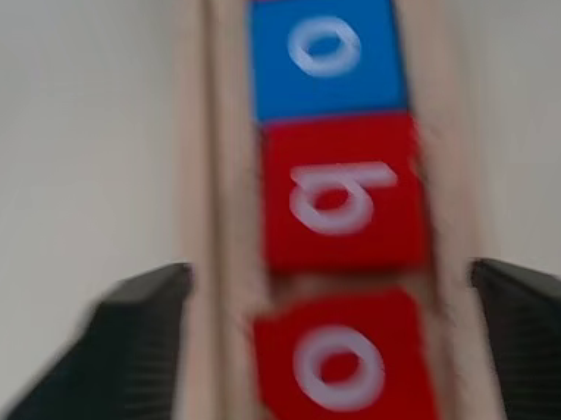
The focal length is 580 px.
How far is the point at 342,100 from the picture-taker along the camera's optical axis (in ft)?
0.365

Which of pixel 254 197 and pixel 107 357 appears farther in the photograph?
pixel 254 197

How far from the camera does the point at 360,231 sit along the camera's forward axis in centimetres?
10.2

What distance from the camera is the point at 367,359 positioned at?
9.4 cm

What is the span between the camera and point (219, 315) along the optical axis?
0.112 m

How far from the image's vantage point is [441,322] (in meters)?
0.107

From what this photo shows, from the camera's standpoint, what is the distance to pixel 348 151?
0.352ft

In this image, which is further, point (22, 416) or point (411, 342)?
point (411, 342)

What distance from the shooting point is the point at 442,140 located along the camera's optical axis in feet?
0.384

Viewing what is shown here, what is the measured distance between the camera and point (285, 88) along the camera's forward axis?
0.376 feet

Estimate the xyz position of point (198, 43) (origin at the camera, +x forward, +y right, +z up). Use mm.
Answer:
(133, -18, 37)

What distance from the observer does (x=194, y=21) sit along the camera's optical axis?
0.134 metres

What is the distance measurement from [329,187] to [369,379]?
35 mm

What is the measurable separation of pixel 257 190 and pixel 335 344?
1.45 inches

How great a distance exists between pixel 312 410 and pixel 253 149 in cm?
5.5

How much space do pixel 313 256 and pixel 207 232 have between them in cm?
2.6

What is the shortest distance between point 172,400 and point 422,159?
2.51 inches

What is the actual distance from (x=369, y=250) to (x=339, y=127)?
0.024m

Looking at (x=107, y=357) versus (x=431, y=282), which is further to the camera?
(x=431, y=282)

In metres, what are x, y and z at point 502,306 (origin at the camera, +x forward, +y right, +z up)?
(0.087, 0.034, -0.015)

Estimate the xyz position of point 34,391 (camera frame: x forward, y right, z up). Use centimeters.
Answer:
(6.8, -2.9, -2.1)
